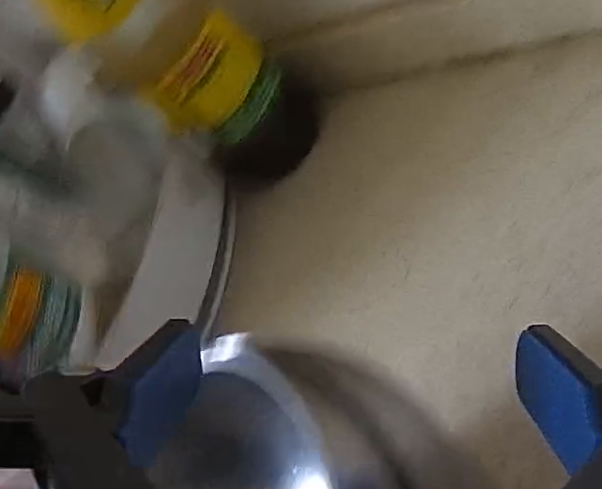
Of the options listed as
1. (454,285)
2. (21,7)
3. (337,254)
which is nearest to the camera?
(454,285)

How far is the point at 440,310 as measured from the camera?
0.30 meters

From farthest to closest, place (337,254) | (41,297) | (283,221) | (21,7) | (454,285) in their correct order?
(21,7)
(283,221)
(337,254)
(41,297)
(454,285)

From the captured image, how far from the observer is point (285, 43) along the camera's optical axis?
41.2 cm

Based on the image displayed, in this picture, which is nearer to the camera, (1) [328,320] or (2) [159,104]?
(1) [328,320]

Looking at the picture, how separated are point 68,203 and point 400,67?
0.23 metres

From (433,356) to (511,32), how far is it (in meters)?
0.17

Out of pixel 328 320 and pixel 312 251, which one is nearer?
pixel 328 320

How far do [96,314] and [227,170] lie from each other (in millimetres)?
121

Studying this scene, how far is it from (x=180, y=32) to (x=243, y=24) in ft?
0.28

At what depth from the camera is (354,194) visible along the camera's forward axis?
370 mm

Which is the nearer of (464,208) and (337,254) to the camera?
(464,208)

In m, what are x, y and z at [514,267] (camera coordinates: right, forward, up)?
(0.088, 0.283, -0.010)

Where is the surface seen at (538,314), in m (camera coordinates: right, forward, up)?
(0.093, 0.265, -0.029)

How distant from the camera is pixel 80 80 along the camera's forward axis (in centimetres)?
47.2

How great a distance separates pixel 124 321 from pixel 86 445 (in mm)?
276

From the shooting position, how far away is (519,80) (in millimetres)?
331

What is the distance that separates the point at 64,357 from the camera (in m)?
0.33

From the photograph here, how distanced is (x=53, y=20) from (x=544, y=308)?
0.887 feet

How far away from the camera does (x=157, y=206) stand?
1.222 ft

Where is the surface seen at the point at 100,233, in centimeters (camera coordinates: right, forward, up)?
(-11.6, 39.3, 0.5)

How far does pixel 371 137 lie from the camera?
0.38 metres

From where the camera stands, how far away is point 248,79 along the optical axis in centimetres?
37.4
